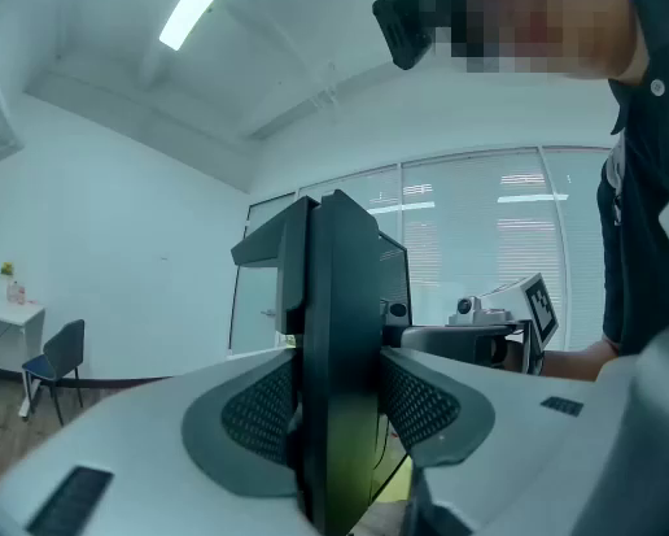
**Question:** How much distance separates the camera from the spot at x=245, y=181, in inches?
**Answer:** The depth is 101.1 in.

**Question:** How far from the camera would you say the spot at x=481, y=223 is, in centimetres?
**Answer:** It's 101.1 cm away.

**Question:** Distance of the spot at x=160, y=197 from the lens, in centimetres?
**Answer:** It's 162.0 cm away.

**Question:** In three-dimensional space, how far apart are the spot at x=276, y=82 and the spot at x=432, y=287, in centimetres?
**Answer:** Close to 261.1 cm.

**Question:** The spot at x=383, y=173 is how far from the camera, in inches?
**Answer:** It's about 56.3 in away.

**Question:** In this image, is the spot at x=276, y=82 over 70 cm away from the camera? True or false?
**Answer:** true

